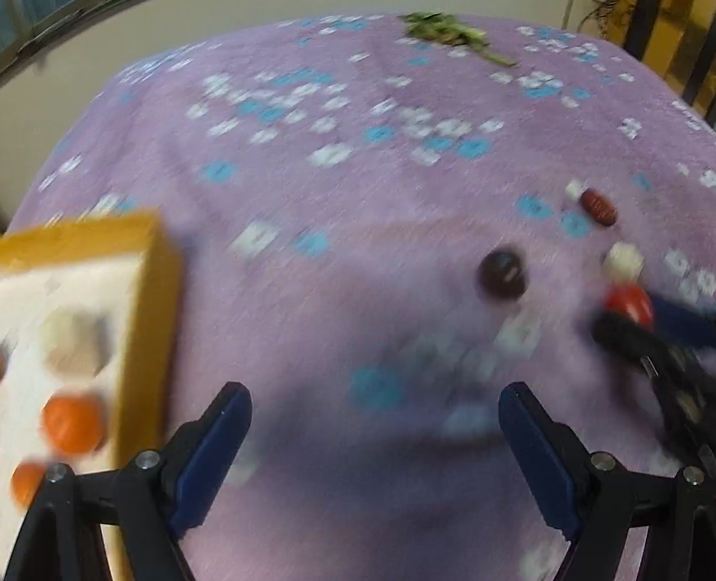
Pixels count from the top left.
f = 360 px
Camera distance of the yellow tray near (156, 307)? Measure in cm. Round it. Digits only.
16
Camera distance of pixel (328, 158)? Measure in cm. Round it. Digits only.
24
Camera distance of pixel (427, 50)? Measure in cm. Round it. Digits only.
34
Camera distance of pixel (428, 358)? Measure in cm. Round it. Digits only.
16
Camera distance of pixel (605, 286)? Measure in cm. Round it. Digits only.
17
Camera distance of pixel (442, 224)? Measure in cm. Round it. Digits only.
20
Tell me how far it is between pixel (629, 466) and the yellow tray near (156, 307). Measure in cm. Round it. Digits only.
25
